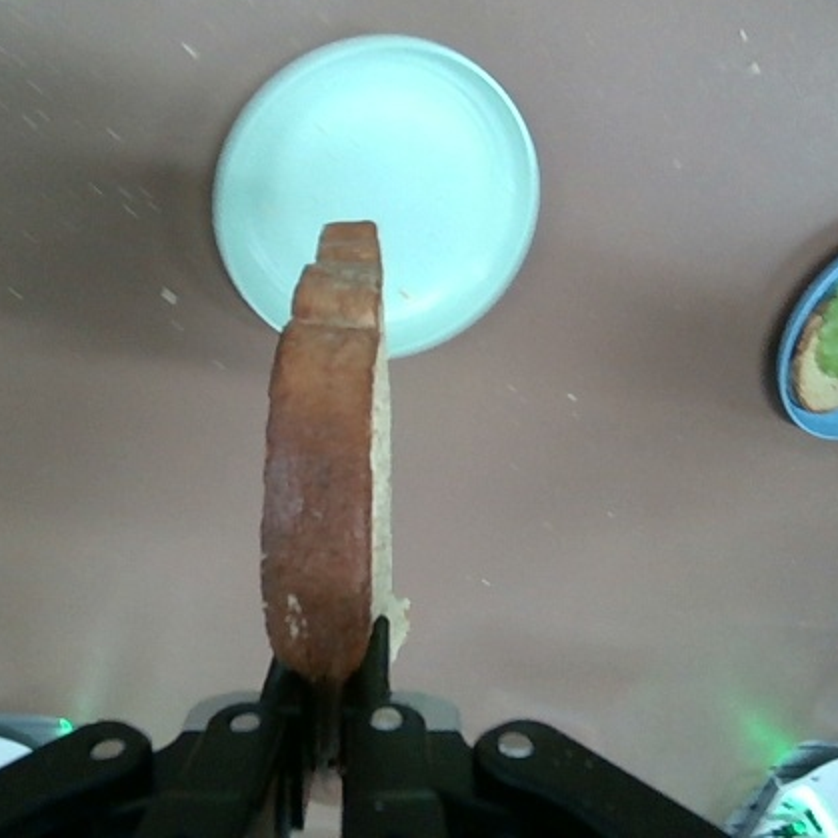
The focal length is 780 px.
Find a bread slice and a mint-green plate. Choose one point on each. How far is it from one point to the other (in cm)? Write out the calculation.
Bread slice: at (323, 479), depth ≈ 12.7 cm
Mint-green plate: at (427, 141), depth ≈ 47.6 cm
Offset across the image ≈ 16.2 cm
Depth offset = 47.6 − 12.7 = 34.9 cm
Total distance = √(offset across the image² + depth offset²) = √(16.2² + 34.9²) = 38.5 cm
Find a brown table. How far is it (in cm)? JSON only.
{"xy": [675, 639], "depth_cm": 80.8}
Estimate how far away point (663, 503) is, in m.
0.70
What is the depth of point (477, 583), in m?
0.69
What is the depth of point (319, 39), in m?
0.44
